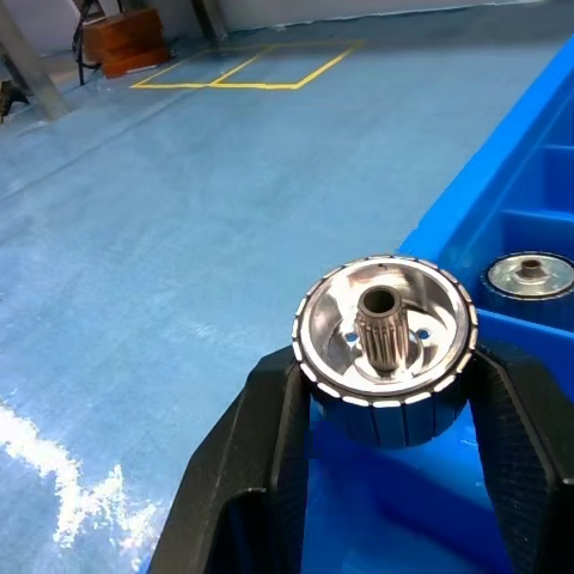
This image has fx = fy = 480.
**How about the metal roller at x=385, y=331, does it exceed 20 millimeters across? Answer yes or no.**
Yes.

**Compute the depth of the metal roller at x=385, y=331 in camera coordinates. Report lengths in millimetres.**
86 millimeters.

